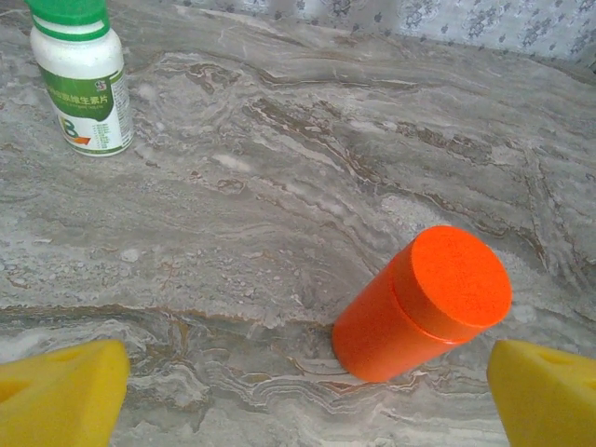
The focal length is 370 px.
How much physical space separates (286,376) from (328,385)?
0.089 feet

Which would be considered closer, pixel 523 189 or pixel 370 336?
pixel 370 336

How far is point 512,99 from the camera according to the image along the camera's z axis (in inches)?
20.13

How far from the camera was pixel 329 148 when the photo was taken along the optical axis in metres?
0.35

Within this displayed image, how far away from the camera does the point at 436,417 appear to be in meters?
0.23

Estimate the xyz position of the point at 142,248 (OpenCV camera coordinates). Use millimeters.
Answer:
(-109, 16, 247)

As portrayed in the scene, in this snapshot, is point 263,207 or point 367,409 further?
point 263,207

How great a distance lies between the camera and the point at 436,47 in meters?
0.55

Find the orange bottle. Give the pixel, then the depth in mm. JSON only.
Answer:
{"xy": [424, 302], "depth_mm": 154}

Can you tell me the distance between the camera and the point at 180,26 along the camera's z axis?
0.41 metres

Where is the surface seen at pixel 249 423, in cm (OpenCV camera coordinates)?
(-3.0, 11.2, 20.4)

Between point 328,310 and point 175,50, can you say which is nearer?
point 328,310

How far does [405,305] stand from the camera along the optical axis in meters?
0.16

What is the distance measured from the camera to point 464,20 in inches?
21.65

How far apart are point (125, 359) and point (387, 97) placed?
41.2cm

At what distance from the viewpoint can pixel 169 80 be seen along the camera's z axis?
35.1cm

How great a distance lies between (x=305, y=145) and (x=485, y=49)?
434mm

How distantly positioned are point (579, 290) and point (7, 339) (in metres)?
0.43
